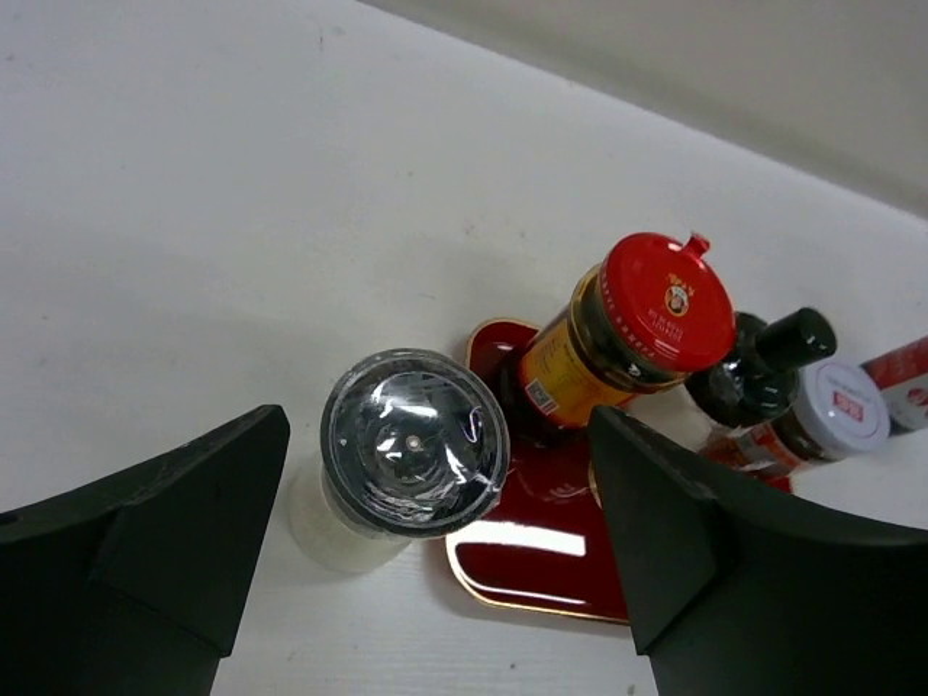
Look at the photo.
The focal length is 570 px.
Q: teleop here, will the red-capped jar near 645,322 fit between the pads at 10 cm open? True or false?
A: true
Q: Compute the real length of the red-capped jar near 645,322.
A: about 12.8 cm
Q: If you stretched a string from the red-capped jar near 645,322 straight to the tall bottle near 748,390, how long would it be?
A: about 8.0 cm
